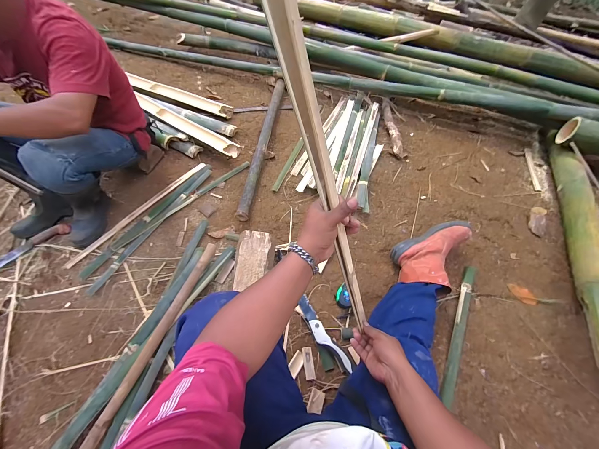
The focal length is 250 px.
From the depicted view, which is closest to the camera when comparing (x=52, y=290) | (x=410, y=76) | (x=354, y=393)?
(x=354, y=393)

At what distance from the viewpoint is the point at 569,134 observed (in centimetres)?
121.1

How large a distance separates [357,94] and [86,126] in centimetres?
138.6

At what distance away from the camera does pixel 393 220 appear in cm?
105.8

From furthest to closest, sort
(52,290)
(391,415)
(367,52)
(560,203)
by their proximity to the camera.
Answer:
(367,52), (560,203), (52,290), (391,415)

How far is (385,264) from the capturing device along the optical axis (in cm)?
96.8

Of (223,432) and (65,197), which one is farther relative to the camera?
(65,197)

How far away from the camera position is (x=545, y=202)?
115.3 cm

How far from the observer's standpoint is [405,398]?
1.462 ft

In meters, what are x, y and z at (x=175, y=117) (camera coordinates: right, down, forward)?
(-0.657, -0.567, 1.349)

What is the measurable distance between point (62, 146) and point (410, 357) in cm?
107.5

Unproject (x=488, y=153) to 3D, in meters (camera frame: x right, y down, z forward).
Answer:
(1.009, -0.379, 1.357)

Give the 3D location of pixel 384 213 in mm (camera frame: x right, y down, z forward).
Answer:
(363, -46, 1086)

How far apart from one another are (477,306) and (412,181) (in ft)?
1.866

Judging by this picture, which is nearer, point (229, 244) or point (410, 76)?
point (229, 244)

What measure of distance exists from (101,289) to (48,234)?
0.351 m

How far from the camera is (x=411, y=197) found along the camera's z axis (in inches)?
43.88

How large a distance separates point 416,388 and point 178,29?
9.501ft

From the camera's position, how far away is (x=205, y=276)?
0.918 meters

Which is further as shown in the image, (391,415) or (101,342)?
(101,342)

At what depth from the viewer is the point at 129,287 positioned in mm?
925

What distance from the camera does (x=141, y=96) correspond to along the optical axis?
1418 mm

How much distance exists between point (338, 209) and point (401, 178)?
90.5 centimetres
